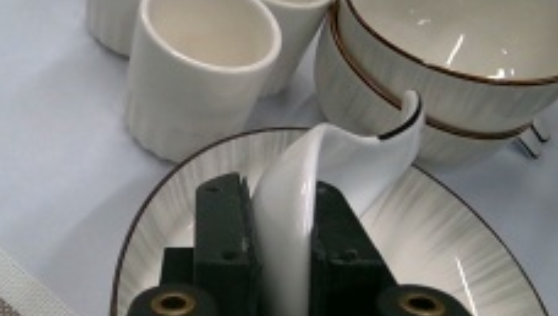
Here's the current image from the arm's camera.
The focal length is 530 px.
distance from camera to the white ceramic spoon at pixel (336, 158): 11.0 cm
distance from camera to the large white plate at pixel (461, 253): 25.5 cm
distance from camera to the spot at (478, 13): 30.5 cm
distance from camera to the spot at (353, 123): 26.5 cm
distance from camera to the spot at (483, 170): 34.0 cm
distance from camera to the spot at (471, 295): 24.8 cm
